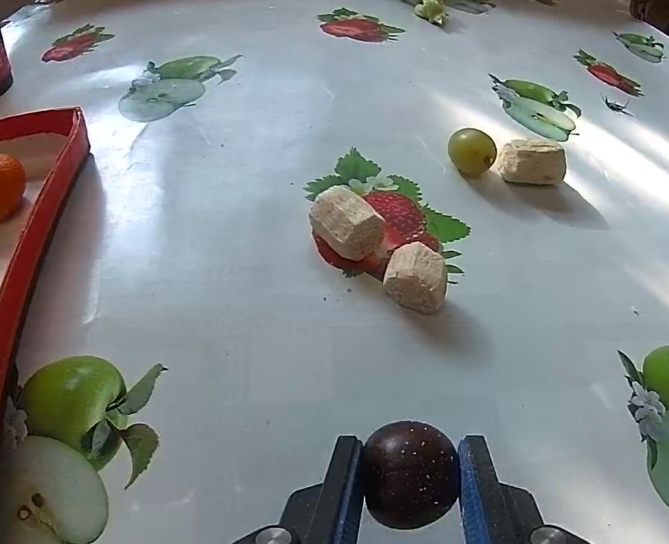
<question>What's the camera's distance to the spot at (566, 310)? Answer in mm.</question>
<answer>about 196 mm</answer>
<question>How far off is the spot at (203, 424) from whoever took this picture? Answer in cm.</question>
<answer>about 15.4 cm</answer>
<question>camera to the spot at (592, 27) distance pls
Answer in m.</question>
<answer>about 0.516 m</answer>
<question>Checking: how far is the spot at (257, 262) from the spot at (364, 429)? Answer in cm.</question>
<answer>about 8.6 cm</answer>
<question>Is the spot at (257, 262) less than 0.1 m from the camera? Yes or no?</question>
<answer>no</answer>
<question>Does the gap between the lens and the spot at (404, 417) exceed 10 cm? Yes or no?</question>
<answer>yes</answer>
